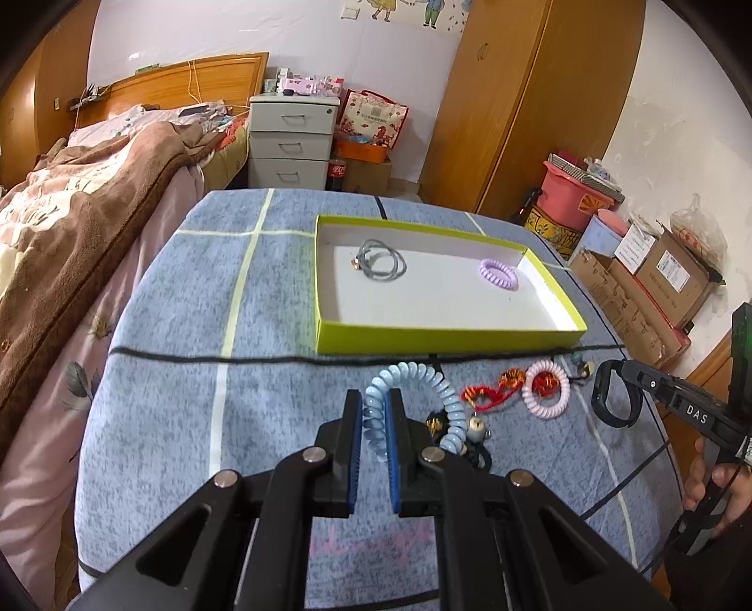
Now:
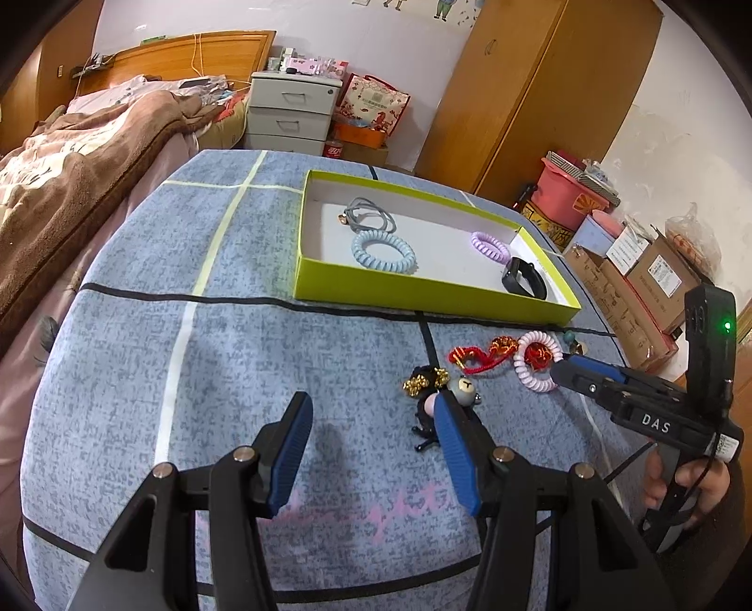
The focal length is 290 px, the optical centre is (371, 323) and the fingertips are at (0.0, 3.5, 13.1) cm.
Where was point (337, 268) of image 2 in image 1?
[355, 328]
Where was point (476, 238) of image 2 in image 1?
[484, 266]
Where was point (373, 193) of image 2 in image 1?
[382, 233]
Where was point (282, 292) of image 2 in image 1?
[305, 347]
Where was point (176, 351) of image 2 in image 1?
[215, 413]
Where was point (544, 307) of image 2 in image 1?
[550, 335]
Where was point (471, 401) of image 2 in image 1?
[481, 437]
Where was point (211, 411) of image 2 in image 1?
[254, 464]
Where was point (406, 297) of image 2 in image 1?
[420, 344]
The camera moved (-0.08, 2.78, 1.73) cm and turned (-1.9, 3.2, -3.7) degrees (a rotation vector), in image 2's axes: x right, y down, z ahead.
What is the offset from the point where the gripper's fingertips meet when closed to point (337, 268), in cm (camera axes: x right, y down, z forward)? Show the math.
In image 1: (355, 328)
Lens distortion: small
Without the rotation = (355, 328) rotated by (1.9, -3.2, 3.7) degrees = (339, 317)
Disparity in y = 317 - 268 = 49 px
Pixels from centre = 317 - 323 = -6 px
Depth = (focal length · move down - pixels from centre · move ahead) / disparity = (290 · 2.78 - (-6) · 1.73) / 49 = (806.2 - (-10.38)) / 49 = 816.58 / 49 = 16.7 cm
Right of the camera = (x - centre x) · depth / focal length = (337 - 371) · 16.7 / 290 = -2.0 cm
Down from the camera = (y - centre y) · depth / focal length = (268 - 323) · 16.7 / 290 = -3.2 cm
From the fingertips = (right, down, depth) - fingertips = (-2.0, -3.2, 16.7) - (0.0, 3.5, 13.1) = (-2.0, -6.7, 3.6) cm
Would the fingertips close on that exact spot? no
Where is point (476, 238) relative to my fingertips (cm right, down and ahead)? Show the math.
In image 1: (484, 266)
Lens distortion: too large to triangulate
Depth by eye ≈ 30.4 cm
Right of the camera ≈ 11.9 cm
Down from the camera ≈ -9.7 cm
From the fingertips = (right, down, depth) - fingertips = (11.9, -9.7, 30.4) - (0.0, 3.5, 13.1) = (11.9, -13.2, 17.3) cm
Would the fingertips close on that exact spot? no
